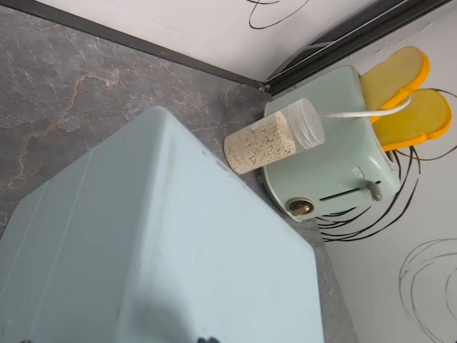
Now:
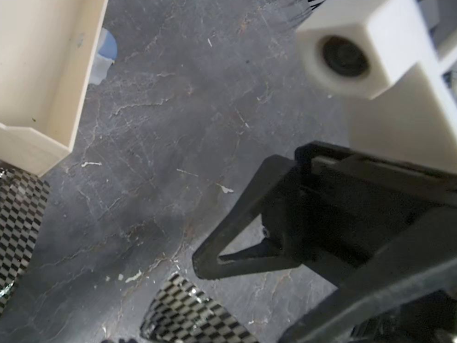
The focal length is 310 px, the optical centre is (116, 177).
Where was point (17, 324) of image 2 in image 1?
out of view
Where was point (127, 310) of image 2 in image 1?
out of view
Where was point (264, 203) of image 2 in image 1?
out of view
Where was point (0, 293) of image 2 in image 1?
out of view
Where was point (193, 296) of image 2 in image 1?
out of view
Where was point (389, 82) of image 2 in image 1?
out of view
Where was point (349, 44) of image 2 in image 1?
out of view
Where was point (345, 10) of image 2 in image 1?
out of view
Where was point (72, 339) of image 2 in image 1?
out of view
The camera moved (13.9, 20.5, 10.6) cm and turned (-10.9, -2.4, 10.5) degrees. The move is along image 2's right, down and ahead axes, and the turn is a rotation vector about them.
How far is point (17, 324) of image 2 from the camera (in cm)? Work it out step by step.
In image 1: out of view, so can't triangulate
Depth ≈ 15.6 cm
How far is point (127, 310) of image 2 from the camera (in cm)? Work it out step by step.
In image 1: out of view, so can't triangulate
Depth ≈ 19.2 cm
